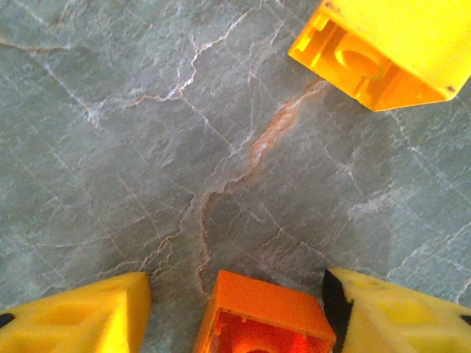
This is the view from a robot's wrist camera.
Which way, rightward or leftward in the camera's view, must the small orange lego at (265,316) be slid to knock into the yellow lego at (383,47)?
A) leftward
B) rightward
-> B)
Suppose the yellow lego at (383,47) and the small orange lego at (265,316) swapped positions. From the camera's view, which side of the small orange lego at (265,316) would the yellow lego at (383,47) sit on, right or left?
A) left
B) right
-> A)
